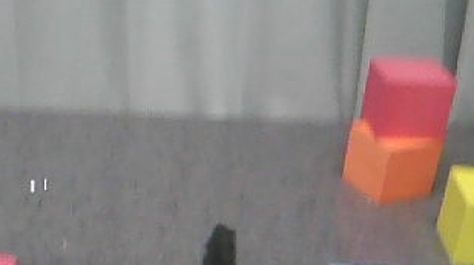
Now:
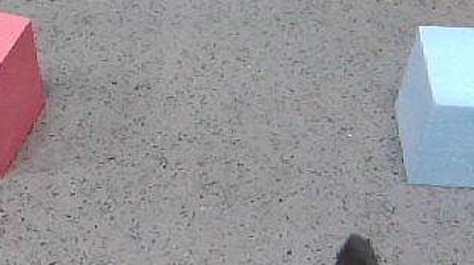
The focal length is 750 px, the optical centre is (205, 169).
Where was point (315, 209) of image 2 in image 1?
out of view
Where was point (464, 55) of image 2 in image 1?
out of view
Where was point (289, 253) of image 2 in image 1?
out of view
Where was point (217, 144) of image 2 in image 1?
out of view
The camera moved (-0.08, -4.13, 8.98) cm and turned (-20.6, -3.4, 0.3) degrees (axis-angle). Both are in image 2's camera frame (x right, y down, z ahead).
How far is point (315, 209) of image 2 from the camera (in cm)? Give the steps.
Same point in image 1: out of view, so can't triangulate
Depth by eye ≈ 38.5 cm
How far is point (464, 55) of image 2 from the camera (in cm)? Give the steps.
Same point in image 1: out of view, so can't triangulate
Depth by eye ≈ 37.8 cm
